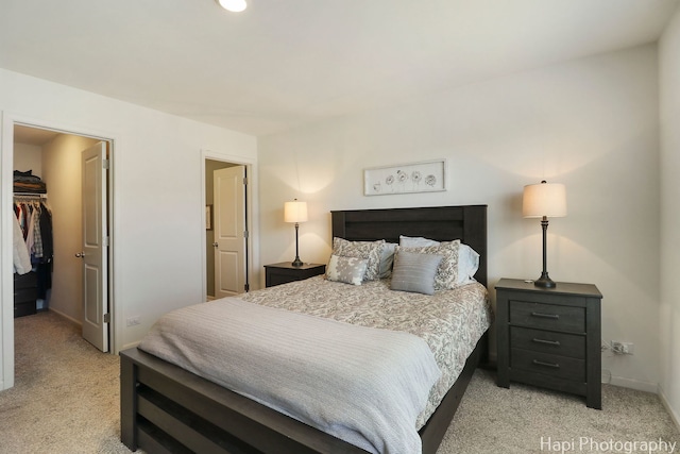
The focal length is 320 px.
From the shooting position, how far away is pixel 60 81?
2.76m

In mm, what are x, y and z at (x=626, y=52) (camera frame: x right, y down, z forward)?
(2135, -1299, 2406)

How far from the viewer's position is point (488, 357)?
2830 millimetres

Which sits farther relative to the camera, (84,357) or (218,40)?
(84,357)

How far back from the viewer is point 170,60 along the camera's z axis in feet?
8.05

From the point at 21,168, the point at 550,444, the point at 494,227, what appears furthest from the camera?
the point at 21,168

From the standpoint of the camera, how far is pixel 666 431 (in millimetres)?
1875

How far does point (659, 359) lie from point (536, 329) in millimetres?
892

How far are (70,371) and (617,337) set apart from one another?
14.5 ft

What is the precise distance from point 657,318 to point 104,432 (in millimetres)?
3748

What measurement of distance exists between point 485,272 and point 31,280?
19.5ft

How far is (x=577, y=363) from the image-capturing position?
2172mm

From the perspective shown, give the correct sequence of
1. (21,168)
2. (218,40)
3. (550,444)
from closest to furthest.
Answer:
1. (550,444)
2. (218,40)
3. (21,168)

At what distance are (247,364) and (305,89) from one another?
2.49 meters

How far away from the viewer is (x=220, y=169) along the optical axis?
4.88 meters

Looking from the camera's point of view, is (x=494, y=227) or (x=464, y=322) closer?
(x=464, y=322)

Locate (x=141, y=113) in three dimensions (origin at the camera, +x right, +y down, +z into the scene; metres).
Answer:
(-2.07, -1.19, 3.37)

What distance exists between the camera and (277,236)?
4.43 m

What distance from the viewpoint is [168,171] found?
3.58 m

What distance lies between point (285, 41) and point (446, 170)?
181 centimetres

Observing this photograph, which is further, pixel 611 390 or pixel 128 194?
pixel 128 194

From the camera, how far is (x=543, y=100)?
269 cm

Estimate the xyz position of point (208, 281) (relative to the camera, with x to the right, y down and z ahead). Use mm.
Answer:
(-2113, 872, 5195)
